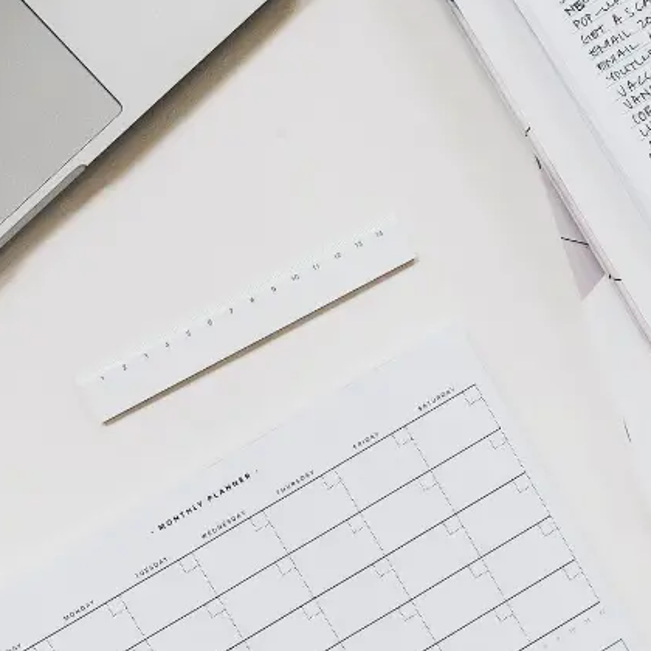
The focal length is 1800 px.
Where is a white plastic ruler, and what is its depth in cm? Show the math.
Position in the image: (247, 320)
Edge pixels: (89, 403), (405, 239)
Apparent span = √((405 − 89)² + (403 − 239)²) = 356 px
True span ≈ 15.6 cm
Distance from the camera = focal length × true span ÷ apparent span = 1800 × 15.6 ÷ 356 = 78.9 cm
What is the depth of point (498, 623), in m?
0.793
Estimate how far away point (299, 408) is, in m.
0.793
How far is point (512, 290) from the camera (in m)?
0.795
